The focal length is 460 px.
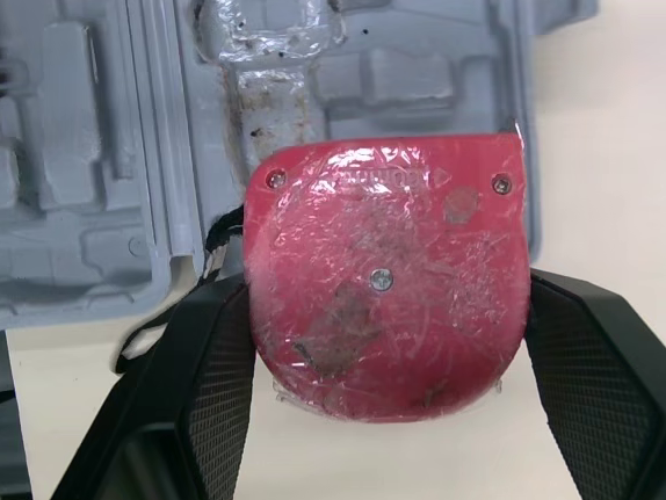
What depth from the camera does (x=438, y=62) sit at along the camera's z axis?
0.16 metres

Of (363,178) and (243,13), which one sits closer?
(363,178)

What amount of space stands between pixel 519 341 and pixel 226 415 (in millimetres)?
57

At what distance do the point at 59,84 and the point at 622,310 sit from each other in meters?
0.18

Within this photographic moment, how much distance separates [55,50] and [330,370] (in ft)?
0.49

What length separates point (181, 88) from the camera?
0.524 feet

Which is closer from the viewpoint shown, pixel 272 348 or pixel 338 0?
pixel 272 348

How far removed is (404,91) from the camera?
15.9 cm

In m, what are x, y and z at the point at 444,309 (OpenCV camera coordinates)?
(0.022, 0.011, 0.088)

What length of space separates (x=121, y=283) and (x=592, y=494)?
15.6cm

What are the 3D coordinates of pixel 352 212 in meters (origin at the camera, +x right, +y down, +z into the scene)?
(0.004, -0.007, 0.090)

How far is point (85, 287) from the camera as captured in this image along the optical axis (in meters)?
0.17

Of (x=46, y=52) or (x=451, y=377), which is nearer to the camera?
(x=451, y=377)

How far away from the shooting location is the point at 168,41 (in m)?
0.16

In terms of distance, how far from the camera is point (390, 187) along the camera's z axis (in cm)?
9.0

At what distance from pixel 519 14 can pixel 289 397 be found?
0.466ft

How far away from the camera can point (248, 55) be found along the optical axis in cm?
16.5

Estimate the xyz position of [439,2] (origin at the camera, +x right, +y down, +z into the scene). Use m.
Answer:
(0.038, -0.088, 0.160)

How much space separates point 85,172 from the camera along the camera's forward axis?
16.2 cm

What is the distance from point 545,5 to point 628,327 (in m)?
0.12

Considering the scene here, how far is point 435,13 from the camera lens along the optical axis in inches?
6.29
